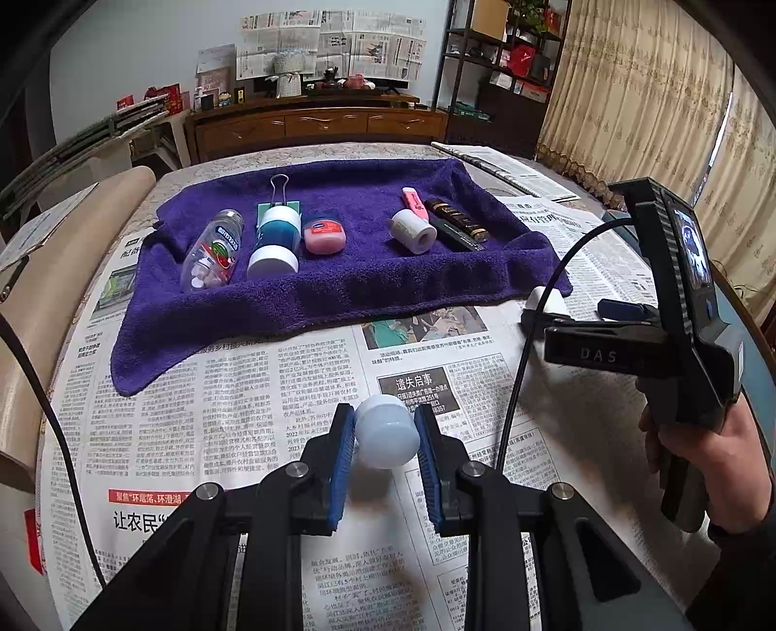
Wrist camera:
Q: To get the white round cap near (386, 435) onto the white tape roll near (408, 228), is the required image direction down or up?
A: Up.
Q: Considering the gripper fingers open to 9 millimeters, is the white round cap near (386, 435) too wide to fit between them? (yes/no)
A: Yes.
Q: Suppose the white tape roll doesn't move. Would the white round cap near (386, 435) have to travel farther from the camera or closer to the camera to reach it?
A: Farther.
